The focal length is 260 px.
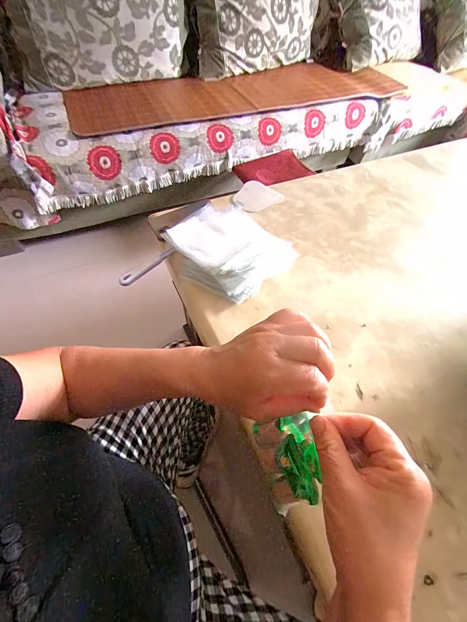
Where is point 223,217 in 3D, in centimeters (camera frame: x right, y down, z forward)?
(-2.3, -20.3, 57.7)

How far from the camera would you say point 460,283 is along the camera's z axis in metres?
0.597

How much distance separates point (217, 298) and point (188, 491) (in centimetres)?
55.6

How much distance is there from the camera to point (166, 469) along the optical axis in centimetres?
44.3

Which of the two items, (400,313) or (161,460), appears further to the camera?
(400,313)

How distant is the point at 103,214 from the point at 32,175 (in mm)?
261

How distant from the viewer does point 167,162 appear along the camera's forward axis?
1.057 metres

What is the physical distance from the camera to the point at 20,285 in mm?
1184

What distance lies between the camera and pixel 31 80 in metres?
0.981

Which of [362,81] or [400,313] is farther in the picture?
[362,81]

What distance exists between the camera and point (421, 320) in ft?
1.704

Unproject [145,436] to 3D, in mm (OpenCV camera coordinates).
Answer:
(-146, 207, 438)

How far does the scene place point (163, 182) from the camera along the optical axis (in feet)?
3.626

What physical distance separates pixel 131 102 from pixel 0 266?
0.919m

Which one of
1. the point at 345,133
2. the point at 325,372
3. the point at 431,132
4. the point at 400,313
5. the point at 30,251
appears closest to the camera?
the point at 325,372

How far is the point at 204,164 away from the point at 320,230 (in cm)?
71.8

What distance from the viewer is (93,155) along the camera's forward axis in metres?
0.921

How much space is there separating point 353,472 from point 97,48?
52.87 inches

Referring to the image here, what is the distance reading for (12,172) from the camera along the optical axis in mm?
853

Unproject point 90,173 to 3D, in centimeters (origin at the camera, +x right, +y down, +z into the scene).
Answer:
(-51.8, -49.8, 95.6)

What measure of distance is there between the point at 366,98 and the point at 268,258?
125.6 cm

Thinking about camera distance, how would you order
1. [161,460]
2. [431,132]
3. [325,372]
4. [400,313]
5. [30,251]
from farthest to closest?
[431,132], [30,251], [400,313], [161,460], [325,372]

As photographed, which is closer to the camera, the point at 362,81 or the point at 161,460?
the point at 161,460
